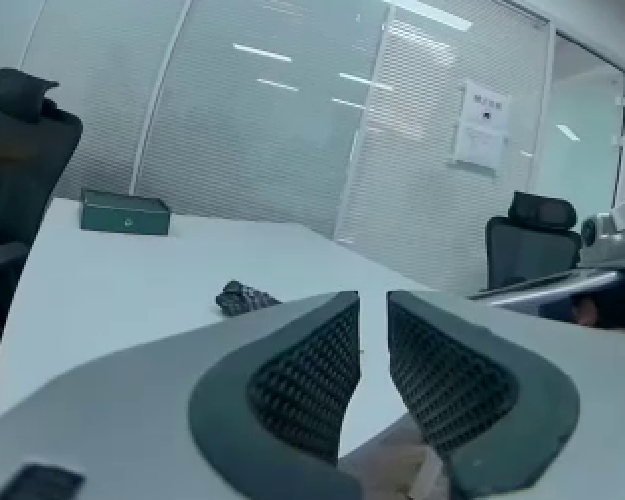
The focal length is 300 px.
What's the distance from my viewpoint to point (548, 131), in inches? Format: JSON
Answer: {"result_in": 54.7}
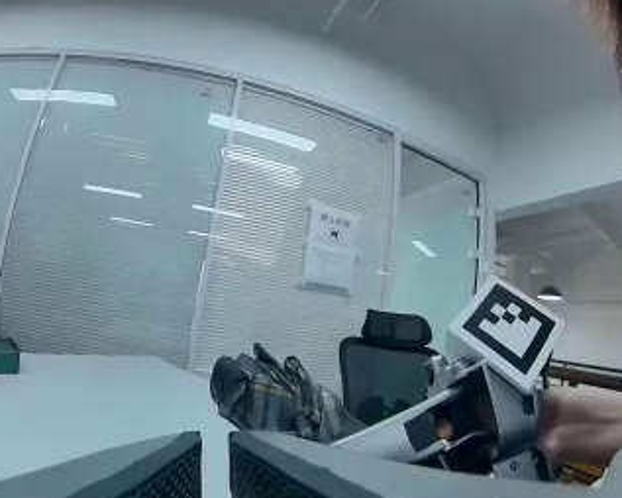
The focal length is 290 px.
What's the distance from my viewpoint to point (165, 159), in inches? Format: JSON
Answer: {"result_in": 54.7}
